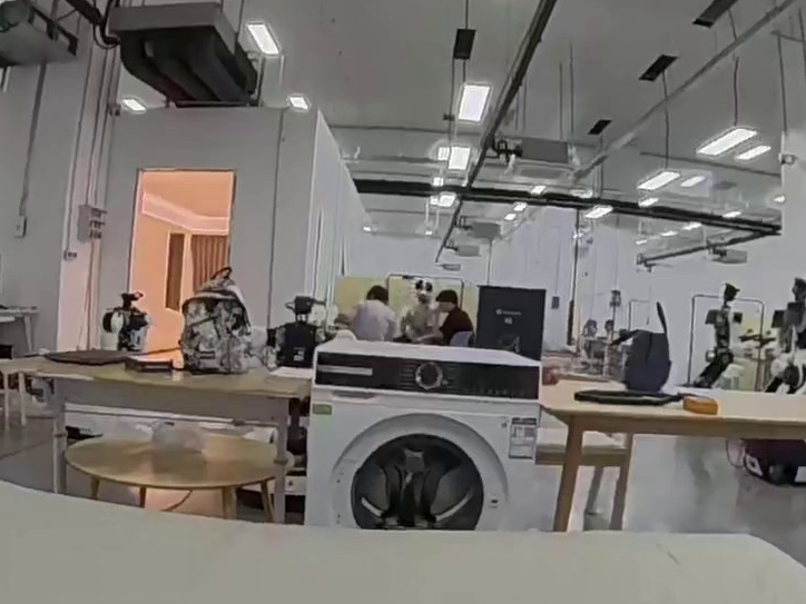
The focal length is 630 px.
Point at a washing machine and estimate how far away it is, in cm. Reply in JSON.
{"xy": [419, 437], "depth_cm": 161.7}
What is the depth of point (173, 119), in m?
6.53
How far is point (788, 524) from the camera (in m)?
2.92
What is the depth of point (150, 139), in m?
6.54
